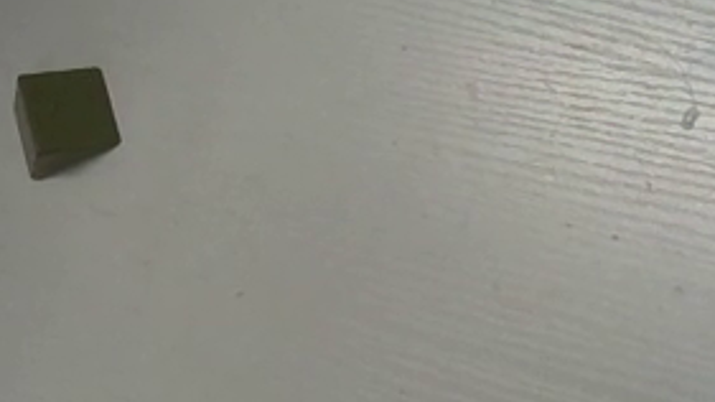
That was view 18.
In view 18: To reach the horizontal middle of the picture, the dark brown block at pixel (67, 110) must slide right.
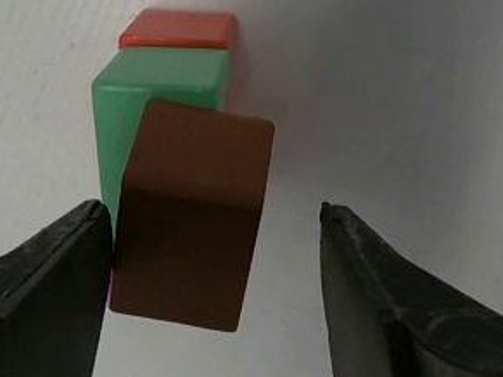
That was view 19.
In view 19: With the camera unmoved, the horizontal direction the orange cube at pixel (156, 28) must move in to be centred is right.
